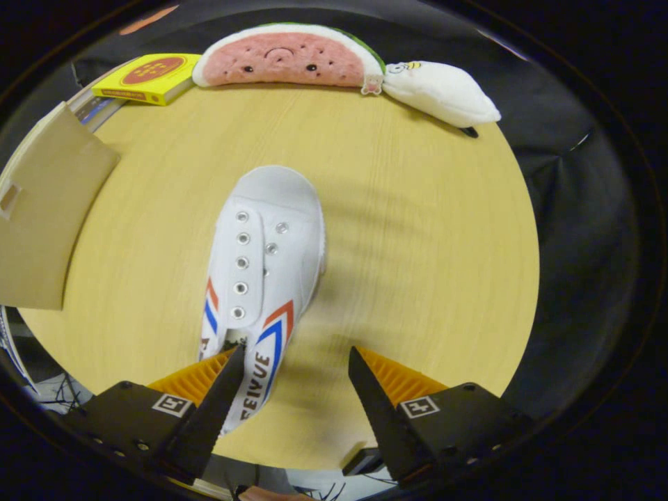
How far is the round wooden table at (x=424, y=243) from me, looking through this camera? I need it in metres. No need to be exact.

About 0.22 metres.

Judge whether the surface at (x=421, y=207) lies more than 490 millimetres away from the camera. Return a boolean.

False

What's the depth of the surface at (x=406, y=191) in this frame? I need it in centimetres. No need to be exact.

About 23 centimetres.

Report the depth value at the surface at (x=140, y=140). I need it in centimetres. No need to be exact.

About 21 centimetres.

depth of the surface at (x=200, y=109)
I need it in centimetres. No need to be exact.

About 24 centimetres.

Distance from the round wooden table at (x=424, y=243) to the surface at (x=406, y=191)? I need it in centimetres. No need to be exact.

About 7 centimetres.

